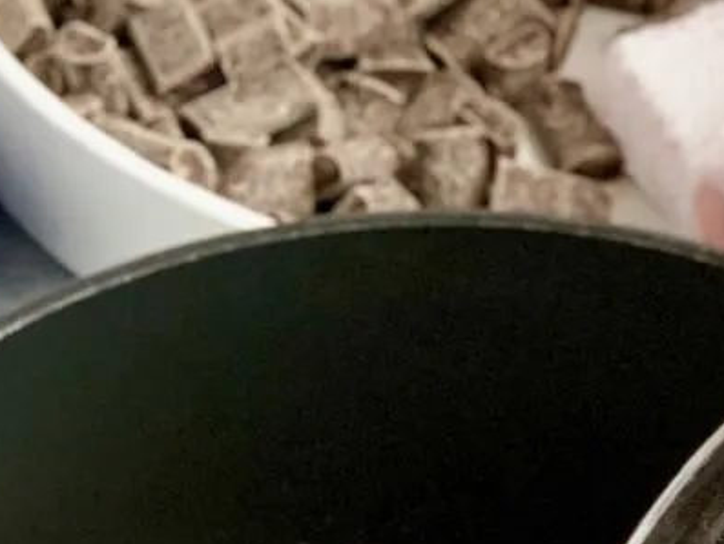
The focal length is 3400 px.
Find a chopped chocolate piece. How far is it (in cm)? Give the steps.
Location: (248, 112)
Endpoints: (185, 126), (312, 95)
Apparent span = √((312 - 185)² + (126 - 95)²) = 131 px
Actual span ≈ 3.0 cm
Depth = focal length · actual span / apparent span = 3400 · 3.0 / 131 = 77.9 cm
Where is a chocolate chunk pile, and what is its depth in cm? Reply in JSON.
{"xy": [363, 37], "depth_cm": 80.1}
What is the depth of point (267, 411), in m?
0.70
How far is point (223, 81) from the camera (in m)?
0.79
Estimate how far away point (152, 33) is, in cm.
78.1
